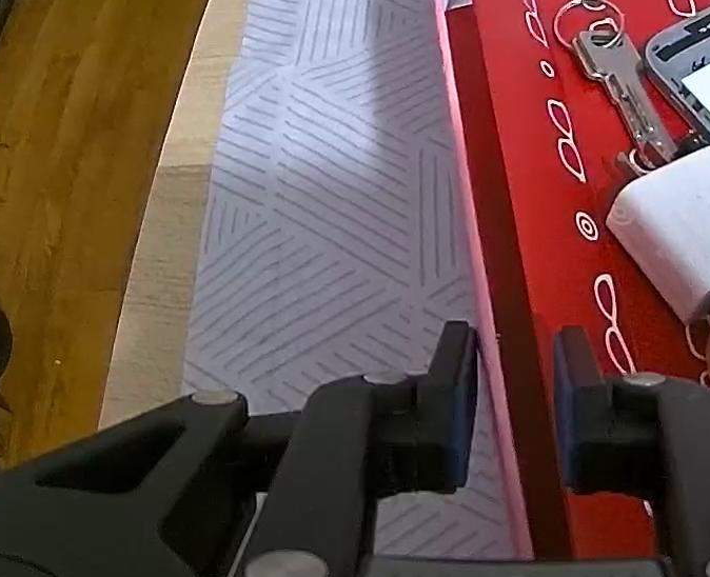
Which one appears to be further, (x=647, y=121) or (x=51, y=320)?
(x=51, y=320)

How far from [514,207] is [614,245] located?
3.4 centimetres

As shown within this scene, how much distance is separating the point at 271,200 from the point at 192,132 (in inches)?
2.18

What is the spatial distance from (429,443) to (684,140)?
0.201 metres

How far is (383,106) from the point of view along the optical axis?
0.296 metres

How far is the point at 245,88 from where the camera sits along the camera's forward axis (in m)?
0.314

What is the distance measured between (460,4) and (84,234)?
3.550 ft

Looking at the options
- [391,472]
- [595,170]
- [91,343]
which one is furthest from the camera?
[91,343]

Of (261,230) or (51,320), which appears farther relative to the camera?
(51,320)

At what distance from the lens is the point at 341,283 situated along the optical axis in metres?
0.262

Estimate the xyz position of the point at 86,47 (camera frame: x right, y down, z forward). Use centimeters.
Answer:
(-55.3, -45.4, 146.5)

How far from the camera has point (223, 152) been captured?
0.986ft

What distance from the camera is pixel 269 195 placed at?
0.939 feet

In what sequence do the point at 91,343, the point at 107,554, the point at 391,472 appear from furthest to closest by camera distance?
1. the point at 91,343
2. the point at 391,472
3. the point at 107,554

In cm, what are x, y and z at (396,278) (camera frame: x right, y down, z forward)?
(1.4, -0.3, 25.9)

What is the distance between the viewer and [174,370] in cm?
26.4

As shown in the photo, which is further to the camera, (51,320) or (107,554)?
(51,320)

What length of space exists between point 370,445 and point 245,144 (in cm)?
22.8

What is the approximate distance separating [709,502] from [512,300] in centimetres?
16.7

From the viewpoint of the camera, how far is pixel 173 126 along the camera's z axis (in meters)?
0.317

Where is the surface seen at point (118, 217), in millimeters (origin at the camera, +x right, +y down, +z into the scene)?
(-390, -105, 1249)

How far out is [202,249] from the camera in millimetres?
283

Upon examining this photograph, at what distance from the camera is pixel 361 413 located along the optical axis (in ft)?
0.305
